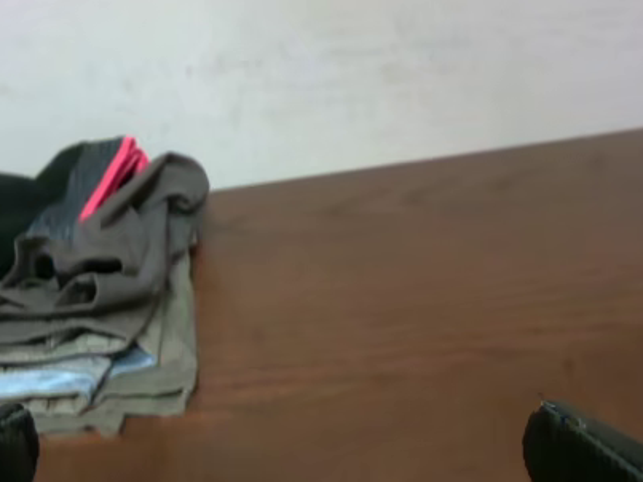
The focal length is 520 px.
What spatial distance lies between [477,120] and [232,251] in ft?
1.23

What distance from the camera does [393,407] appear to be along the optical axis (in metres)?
0.32

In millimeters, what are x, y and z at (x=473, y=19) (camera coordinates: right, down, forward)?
(173, -254, 611)

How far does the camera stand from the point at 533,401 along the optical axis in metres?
0.33

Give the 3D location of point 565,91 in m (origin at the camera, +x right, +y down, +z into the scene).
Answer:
(0.313, -0.192, 0.691)

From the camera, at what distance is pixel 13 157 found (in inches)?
21.05

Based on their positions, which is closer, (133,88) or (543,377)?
(543,377)

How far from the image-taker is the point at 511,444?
299 millimetres

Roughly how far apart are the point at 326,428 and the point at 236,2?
1.411ft

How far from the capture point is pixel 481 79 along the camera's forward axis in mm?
650

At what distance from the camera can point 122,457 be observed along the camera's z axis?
0.29m

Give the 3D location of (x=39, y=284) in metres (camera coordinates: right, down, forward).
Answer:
(-0.189, 0.029, 0.332)

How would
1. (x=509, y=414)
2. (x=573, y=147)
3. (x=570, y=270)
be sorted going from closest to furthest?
(x=509, y=414) → (x=570, y=270) → (x=573, y=147)

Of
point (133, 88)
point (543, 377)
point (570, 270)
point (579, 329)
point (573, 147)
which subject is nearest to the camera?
point (543, 377)

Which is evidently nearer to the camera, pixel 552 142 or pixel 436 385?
pixel 436 385

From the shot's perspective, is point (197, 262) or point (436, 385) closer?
point (436, 385)

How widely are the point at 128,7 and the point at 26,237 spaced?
289mm

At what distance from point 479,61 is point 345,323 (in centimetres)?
40.7

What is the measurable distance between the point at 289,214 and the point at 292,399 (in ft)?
0.86

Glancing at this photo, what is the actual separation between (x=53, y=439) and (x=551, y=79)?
671 millimetres

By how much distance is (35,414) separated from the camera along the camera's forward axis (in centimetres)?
28.9

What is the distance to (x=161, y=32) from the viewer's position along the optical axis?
523mm

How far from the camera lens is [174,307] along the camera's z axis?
385 millimetres
